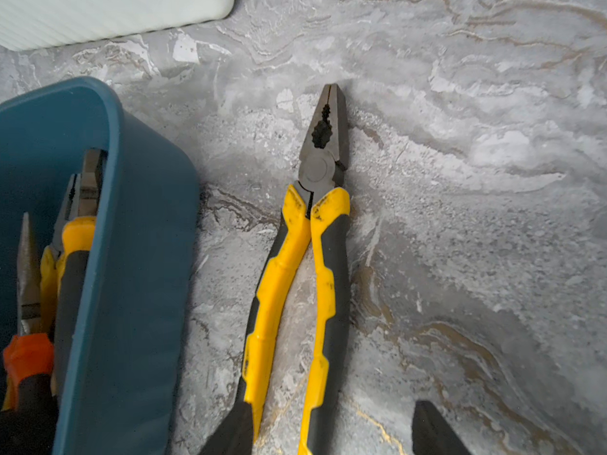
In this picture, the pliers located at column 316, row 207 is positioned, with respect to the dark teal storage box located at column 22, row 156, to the right.
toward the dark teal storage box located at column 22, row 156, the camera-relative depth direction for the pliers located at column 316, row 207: farther
